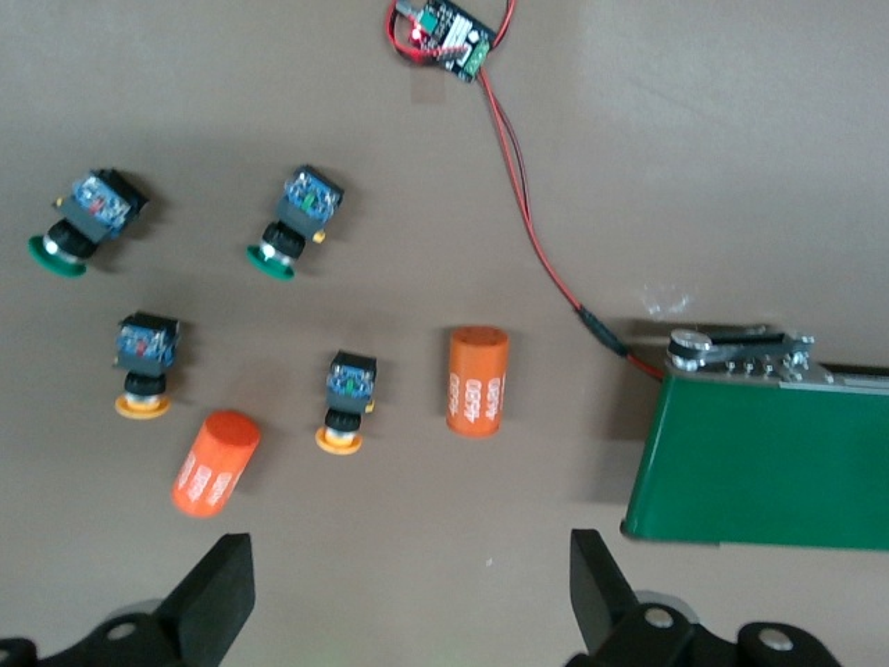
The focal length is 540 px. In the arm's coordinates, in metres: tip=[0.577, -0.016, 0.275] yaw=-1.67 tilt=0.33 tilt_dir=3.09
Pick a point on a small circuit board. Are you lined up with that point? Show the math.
Small circuit board: pixel (445, 36)
Where the gripper would land: (428, 273)
Gap right in the picture: about 0.016 m
Gap up in the picture: about 0.161 m
Picture right, in the arm's axes = (cos(yaw), sin(yaw)) = (cos(-1.67), sin(-1.67)) = (-0.099, -0.995)
Picture up, in the arm's axes = (-sin(yaw), cos(yaw)) = (0.995, -0.099)
Move = gap right * picture right + gap up * picture up = 0.016 * (-0.099, -0.995) + 0.161 * (0.995, -0.099) = (0.159, -0.032) m
Goal = tip + move = (0.577, -0.016) + (0.159, -0.032) = (0.736, -0.048) m
Length of the move = sqrt(0.159^2 + (-0.032)^2) = 0.162 m
Lined up (within 0.02 m)? 0.162 >= 0.02, so no
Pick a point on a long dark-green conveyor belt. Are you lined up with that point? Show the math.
Long dark-green conveyor belt: pixel (763, 459)
Where the gripper would land: (428, 273)
Gap right in the picture: about 0.256 m
Gap up in the picture: about -0.134 m
Picture right, in the arm's axes = (cos(yaw), sin(yaw)) = (cos(-1.67), sin(-1.67)) = (-0.099, -0.995)
Picture up, in the arm's axes = (-sin(yaw), cos(yaw)) = (0.995, -0.099)
Move = gap right * picture right + gap up * picture up = 0.256 * (-0.099, -0.995) + (-0.134) * (0.995, -0.099) = (-0.159, -0.241) m
Goal = tip + move = (0.577, -0.016) + (-0.159, -0.241) = (0.418, -0.257) m
Length of the move = sqrt((-0.159)^2 + (-0.241)^2) = 0.289 m
Lined up (within 0.02 m)? 0.289 >= 0.02, so no
